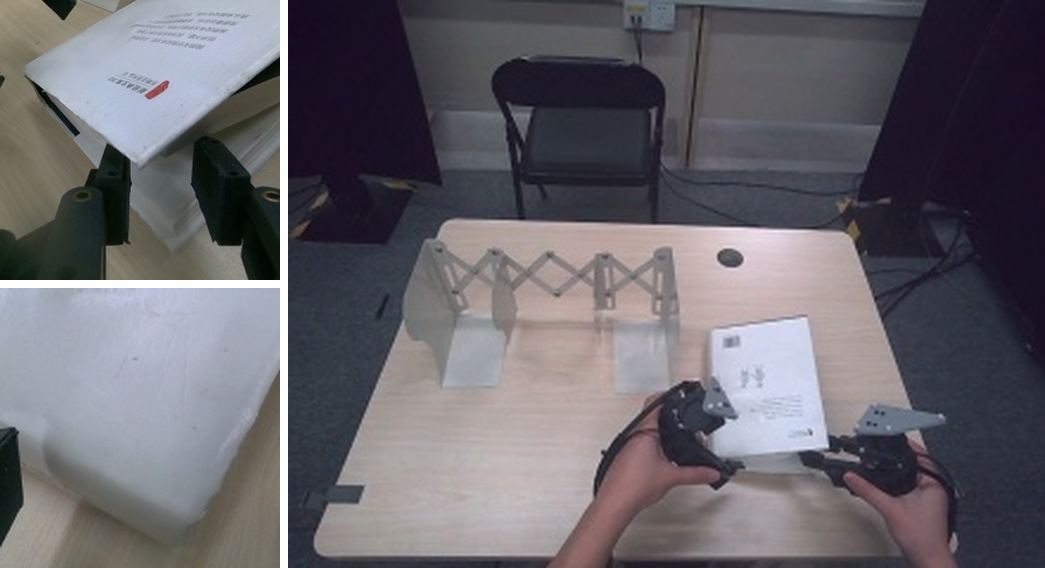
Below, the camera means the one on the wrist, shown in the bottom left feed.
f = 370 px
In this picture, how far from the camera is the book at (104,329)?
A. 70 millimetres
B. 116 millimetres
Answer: B
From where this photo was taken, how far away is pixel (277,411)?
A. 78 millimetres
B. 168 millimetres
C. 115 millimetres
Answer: B
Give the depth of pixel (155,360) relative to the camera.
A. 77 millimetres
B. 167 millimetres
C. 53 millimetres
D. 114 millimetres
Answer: D
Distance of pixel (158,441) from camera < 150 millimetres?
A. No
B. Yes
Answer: B
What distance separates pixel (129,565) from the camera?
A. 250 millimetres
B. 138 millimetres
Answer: B
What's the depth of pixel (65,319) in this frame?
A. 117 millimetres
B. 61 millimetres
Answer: A
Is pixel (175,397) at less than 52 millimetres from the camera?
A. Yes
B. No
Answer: B
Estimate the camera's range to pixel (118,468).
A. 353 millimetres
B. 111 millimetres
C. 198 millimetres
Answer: B
